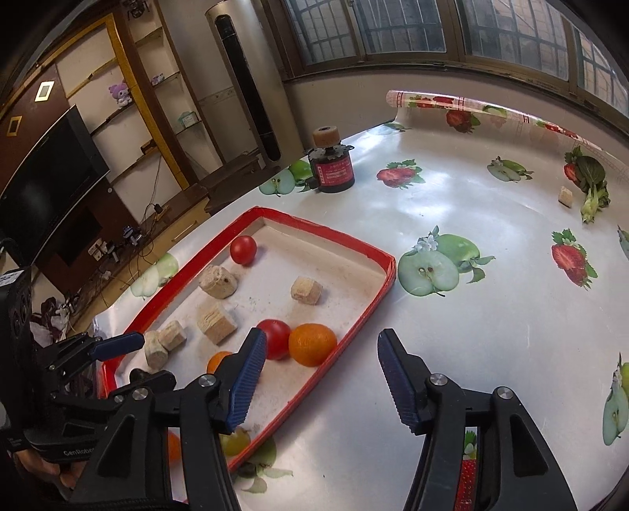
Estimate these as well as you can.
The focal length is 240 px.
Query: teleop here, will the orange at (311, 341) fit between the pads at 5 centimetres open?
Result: yep
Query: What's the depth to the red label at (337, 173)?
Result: The red label at (337, 173) sits about 31.0 centimetres away.
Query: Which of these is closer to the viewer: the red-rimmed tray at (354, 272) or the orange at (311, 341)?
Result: The orange is closer.
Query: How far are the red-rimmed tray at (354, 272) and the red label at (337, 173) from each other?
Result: Looks like 15.7 centimetres.
